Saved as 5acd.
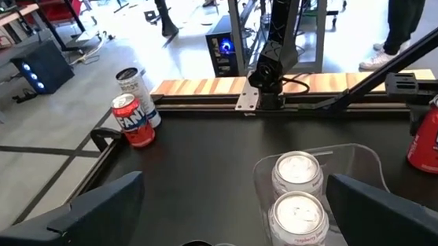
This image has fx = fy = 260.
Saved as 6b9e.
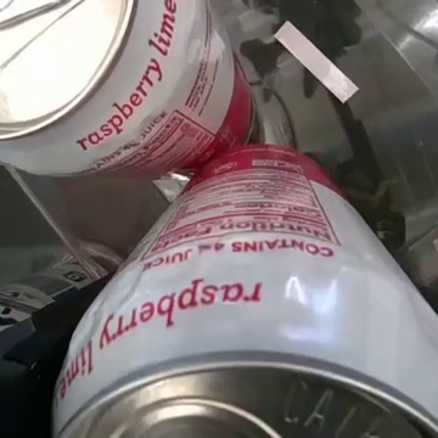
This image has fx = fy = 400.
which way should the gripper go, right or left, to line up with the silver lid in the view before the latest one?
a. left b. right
b
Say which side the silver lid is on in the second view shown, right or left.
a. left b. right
a
